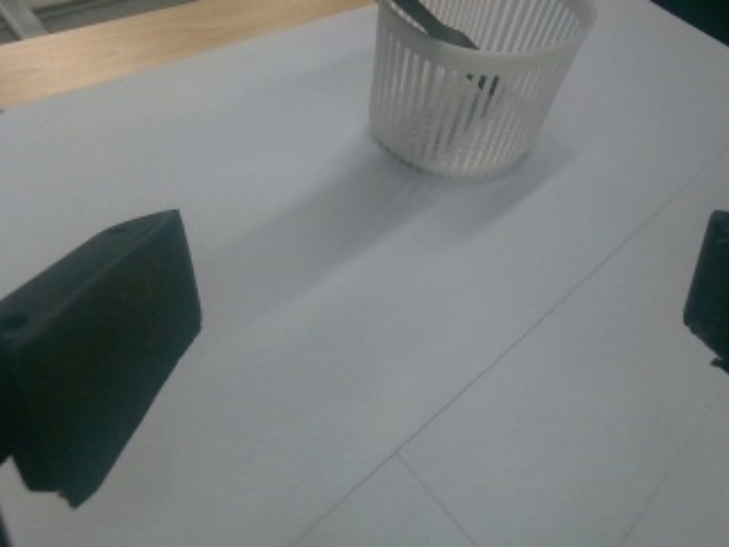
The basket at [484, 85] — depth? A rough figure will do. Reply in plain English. The camera sees the basket at [484, 85] at a depth of 25 centimetres.
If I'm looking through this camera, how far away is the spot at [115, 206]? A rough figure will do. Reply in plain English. The spot at [115, 206] appears at a camera distance of 28 centimetres.
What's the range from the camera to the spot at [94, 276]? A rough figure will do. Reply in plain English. From the lens, the spot at [94, 276] is about 7 centimetres away.
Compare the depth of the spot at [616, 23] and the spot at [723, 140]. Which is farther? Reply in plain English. Of the spot at [616, 23] and the spot at [723, 140], the more remote from the camera is the spot at [616, 23].
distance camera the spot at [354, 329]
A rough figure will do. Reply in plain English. The spot at [354, 329] is at a depth of 25 centimetres.
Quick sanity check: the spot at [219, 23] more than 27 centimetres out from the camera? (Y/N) Y.
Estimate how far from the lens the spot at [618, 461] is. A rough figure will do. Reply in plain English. From where the picture was taken, the spot at [618, 461] is about 22 centimetres away.
